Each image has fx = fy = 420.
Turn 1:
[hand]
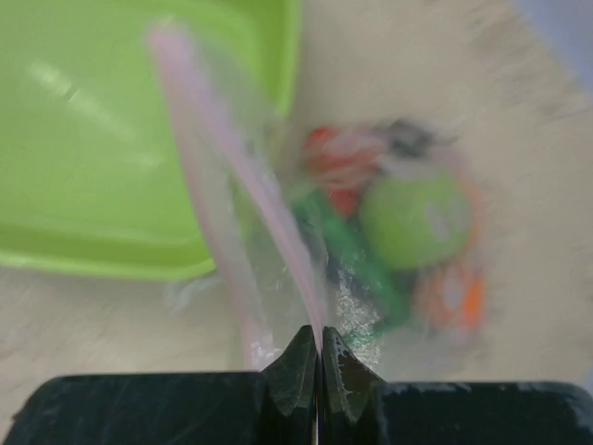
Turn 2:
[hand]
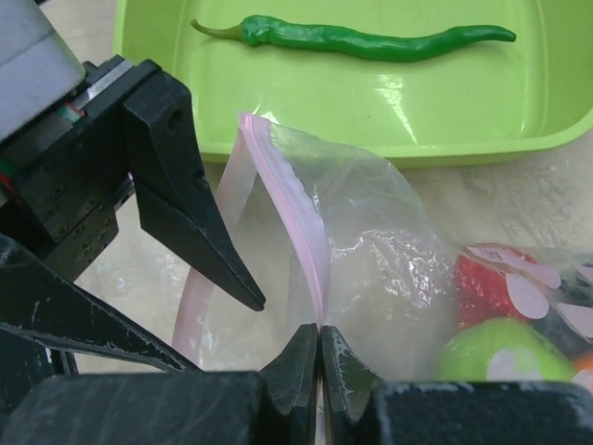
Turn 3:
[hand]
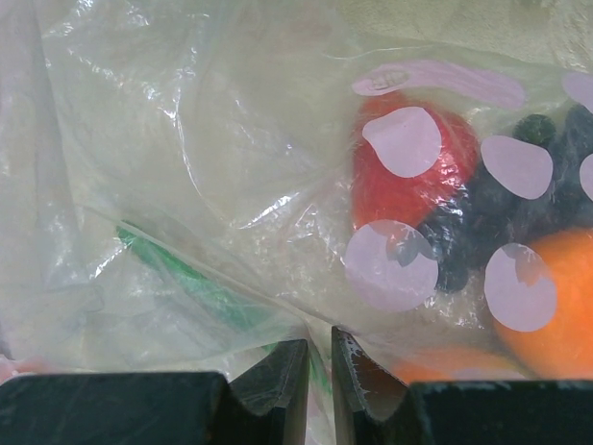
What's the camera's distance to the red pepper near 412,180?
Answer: 153 mm.
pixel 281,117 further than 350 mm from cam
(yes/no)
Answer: No.
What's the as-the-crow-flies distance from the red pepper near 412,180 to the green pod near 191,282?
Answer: 122 mm.
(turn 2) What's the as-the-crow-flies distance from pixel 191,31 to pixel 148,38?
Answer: 61 mm.
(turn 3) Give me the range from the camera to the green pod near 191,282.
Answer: 213 mm.
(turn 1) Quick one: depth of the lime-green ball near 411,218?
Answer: 391 mm.
